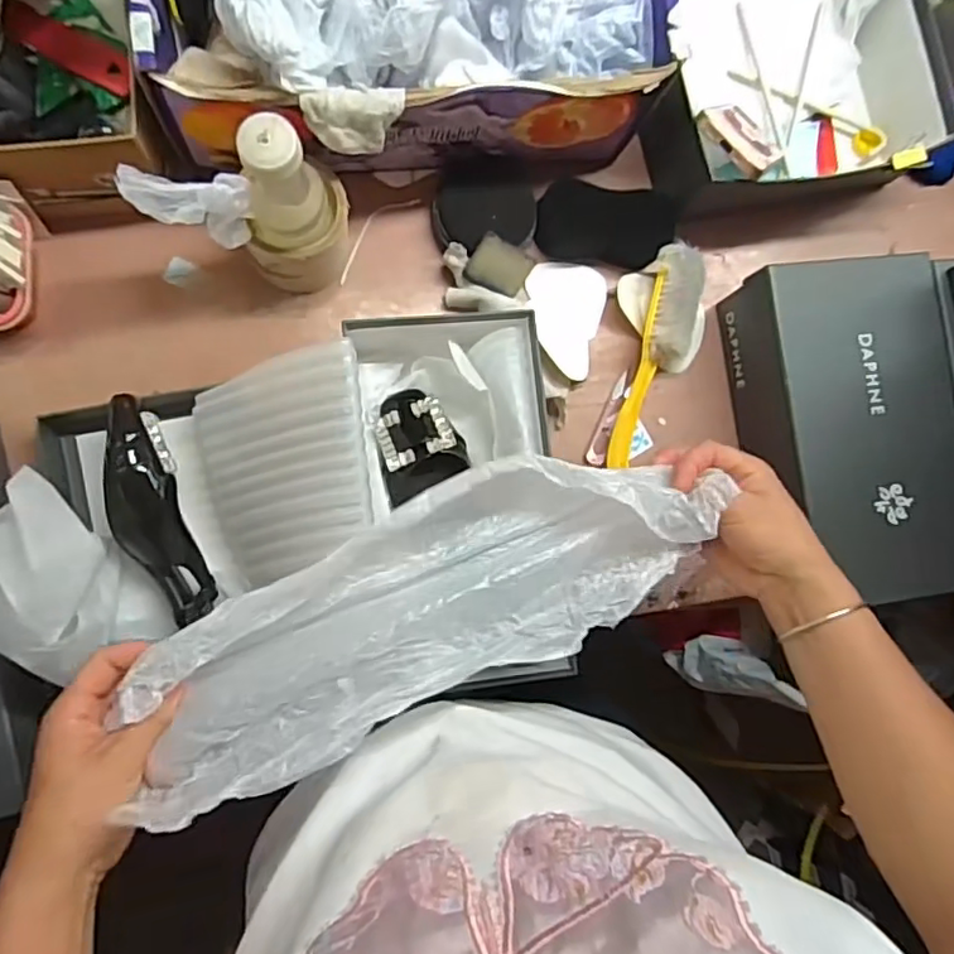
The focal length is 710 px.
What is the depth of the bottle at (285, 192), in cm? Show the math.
Endpoints: (276, 112), (293, 293)
Physical size: about 14.0 cm
Size in pixels = sqrt((293 - 276)^2 + (293 - 112)^2) = 182 px
Depth = focal length * physical size / size in pixels = 710 * 14.0 / 182 = 54.6 cm
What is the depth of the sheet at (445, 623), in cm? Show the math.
Endpoints: (150, 758), (736, 486)
Physical size: about 40.7 cm
Size in pixels = sqrt((736 - 150)^2 + (758 - 486)^2) = 646 px
Depth = focal length * physical size / size in pixels = 710 * 40.7 / 646 = 44.7 cm
